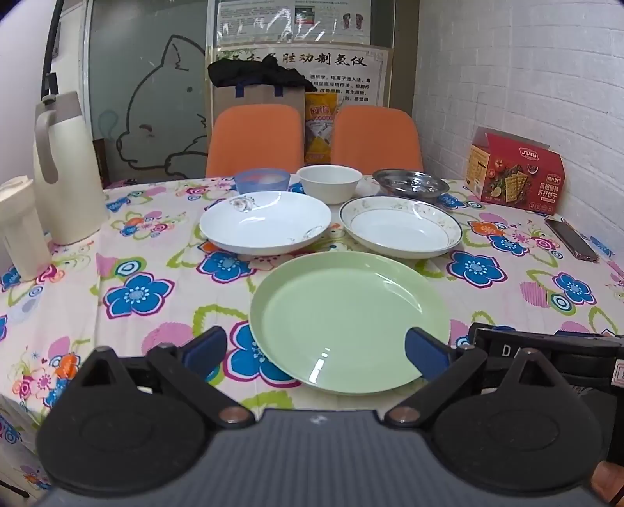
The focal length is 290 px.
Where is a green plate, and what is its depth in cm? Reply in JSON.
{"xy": [332, 317], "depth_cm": 26.4}
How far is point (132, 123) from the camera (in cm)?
126.3
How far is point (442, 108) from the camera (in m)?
1.059
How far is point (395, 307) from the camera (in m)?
0.278
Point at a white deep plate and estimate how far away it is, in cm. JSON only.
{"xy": [258, 222], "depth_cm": 42.2}
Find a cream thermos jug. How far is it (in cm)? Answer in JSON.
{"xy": [87, 213], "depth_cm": 36.6}
